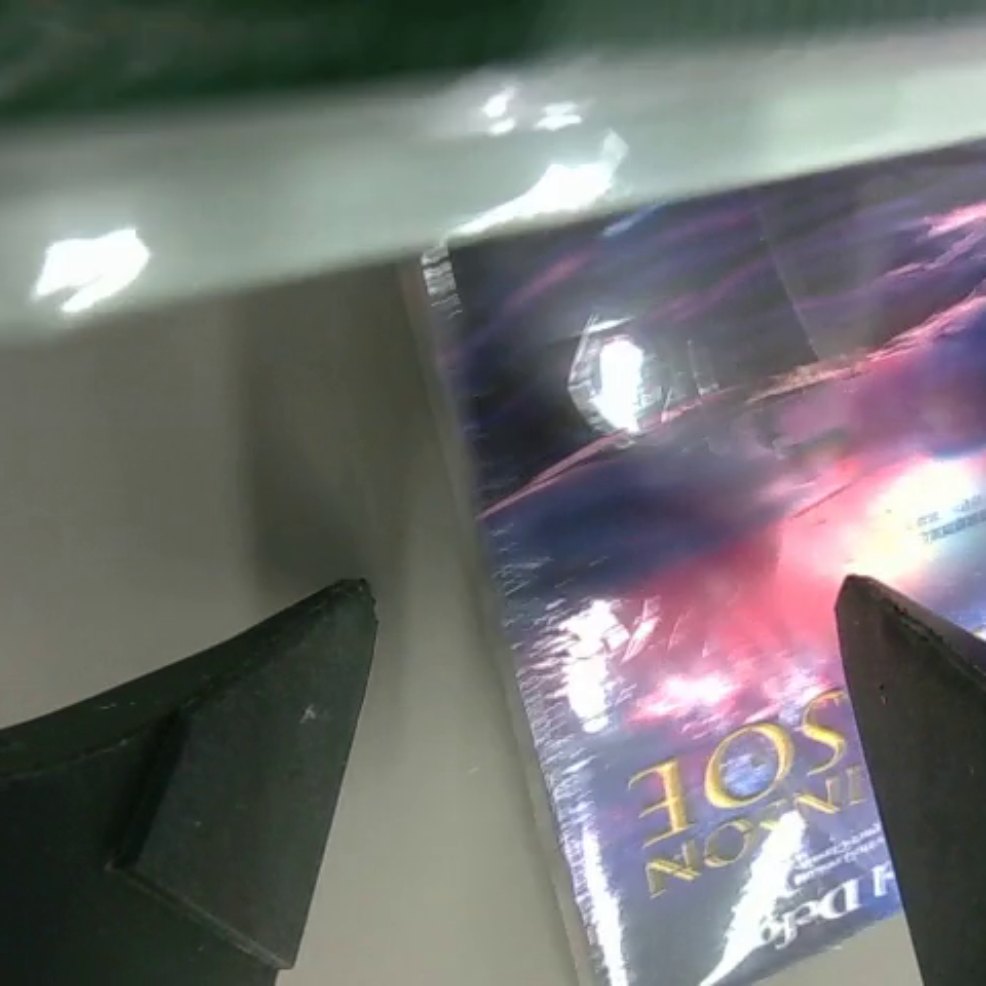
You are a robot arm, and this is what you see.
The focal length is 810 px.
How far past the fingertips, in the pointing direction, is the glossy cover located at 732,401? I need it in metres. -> 0.027m
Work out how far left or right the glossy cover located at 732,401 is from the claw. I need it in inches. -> right by 0.9in
